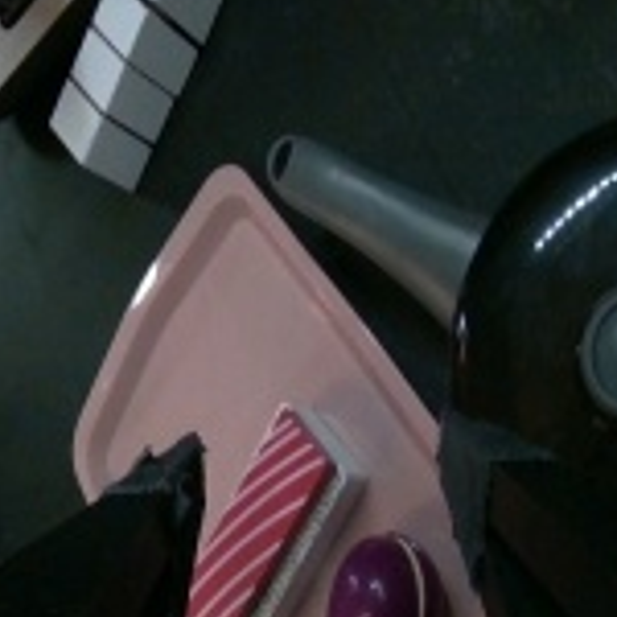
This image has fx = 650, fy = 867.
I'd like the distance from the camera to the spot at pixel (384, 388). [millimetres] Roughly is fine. 260 mm.
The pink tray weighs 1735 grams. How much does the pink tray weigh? The pink tray weighs 1735 grams.
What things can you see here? I can see a pink tray, a striped red and white block-like item, a shiny purple object, a black pan or pot with a grey handle, a white block-like object with dark lines, and the dark gripper fingers.
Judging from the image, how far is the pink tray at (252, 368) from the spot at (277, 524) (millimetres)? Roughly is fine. 75 mm.
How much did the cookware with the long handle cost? I can't tell its price from the photo.
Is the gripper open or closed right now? It is open.
